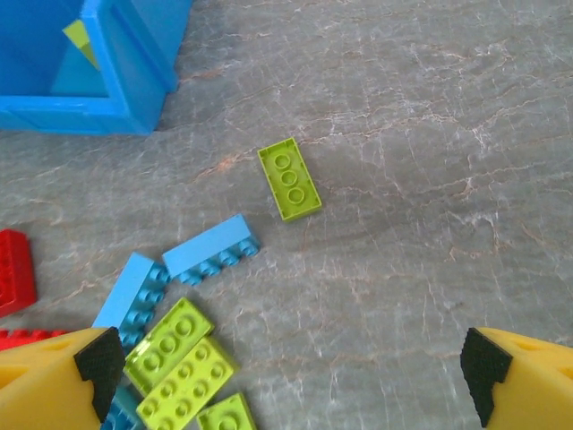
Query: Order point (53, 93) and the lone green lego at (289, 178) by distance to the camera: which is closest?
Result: The lone green lego at (289, 178).
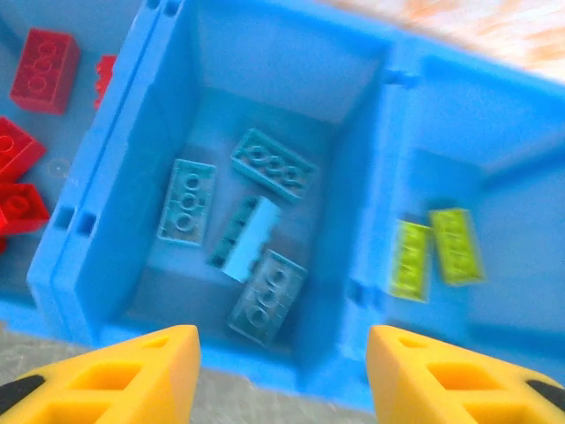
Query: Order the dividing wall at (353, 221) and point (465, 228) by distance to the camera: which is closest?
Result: The dividing wall at (353, 221).
